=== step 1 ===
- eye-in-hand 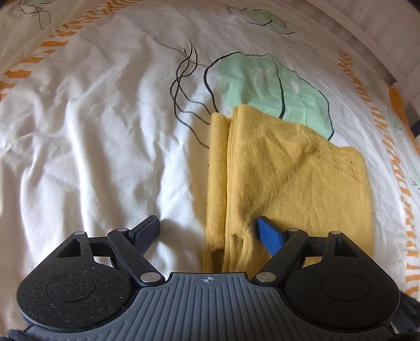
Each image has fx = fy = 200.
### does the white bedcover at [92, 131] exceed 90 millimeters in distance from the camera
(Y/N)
Y

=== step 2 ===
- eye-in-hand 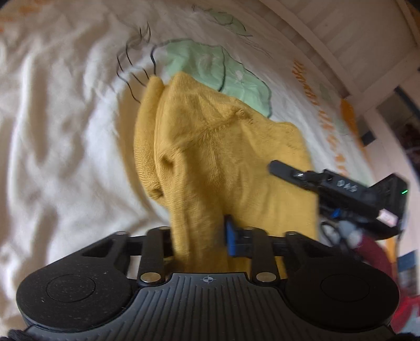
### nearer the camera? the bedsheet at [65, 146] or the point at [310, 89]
bedsheet at [65, 146]

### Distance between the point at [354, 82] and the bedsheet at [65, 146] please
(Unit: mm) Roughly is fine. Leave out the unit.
1476

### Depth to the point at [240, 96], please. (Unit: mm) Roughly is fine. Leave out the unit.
297

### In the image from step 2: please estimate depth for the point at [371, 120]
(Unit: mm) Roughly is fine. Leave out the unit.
867

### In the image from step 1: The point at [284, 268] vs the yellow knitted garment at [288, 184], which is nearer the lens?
point at [284, 268]

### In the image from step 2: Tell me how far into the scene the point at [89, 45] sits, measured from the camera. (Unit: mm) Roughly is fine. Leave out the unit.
173

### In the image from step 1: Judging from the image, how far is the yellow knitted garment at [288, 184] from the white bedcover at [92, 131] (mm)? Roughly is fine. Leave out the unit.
190

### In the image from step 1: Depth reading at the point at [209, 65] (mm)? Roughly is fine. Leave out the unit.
274

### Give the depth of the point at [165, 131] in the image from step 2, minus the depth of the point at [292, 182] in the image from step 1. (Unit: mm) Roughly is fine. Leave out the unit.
-30

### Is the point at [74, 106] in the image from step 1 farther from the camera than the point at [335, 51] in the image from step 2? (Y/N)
N

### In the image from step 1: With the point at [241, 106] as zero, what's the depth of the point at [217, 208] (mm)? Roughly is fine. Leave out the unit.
-56

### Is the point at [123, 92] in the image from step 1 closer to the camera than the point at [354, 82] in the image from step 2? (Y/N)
Y

